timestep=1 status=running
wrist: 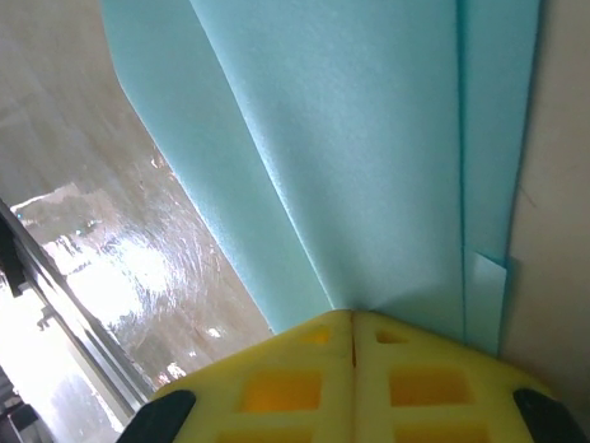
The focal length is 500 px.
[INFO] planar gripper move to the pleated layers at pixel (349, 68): Left by 1mm, then up by 53mm.
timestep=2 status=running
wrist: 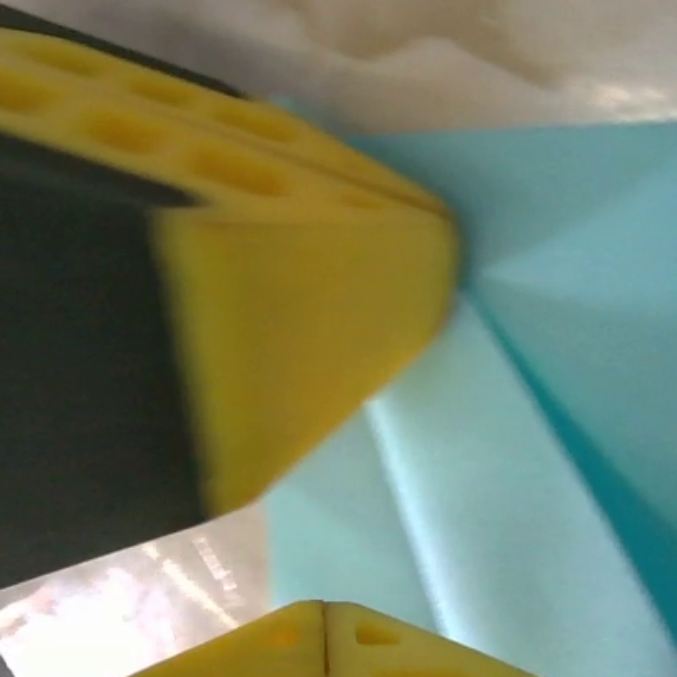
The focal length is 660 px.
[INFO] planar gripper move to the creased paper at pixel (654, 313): Right by 38mm, then up by 47mm.
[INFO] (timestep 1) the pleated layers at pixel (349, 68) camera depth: 68mm.
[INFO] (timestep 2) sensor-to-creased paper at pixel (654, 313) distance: 74mm.
